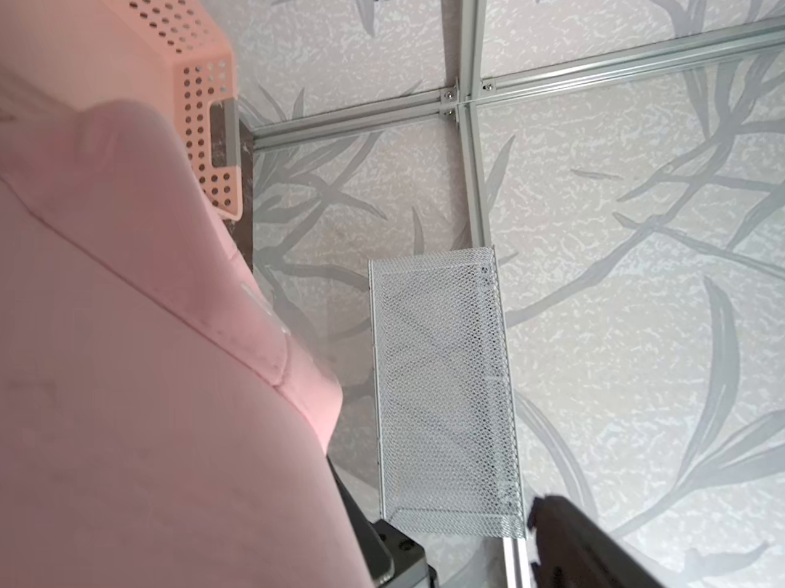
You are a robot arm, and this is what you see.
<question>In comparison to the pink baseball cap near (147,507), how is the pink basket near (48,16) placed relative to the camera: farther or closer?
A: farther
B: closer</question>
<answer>A</answer>
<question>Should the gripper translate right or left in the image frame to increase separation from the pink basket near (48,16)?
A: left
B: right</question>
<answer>B</answer>
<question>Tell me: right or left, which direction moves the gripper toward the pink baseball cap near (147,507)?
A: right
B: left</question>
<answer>B</answer>
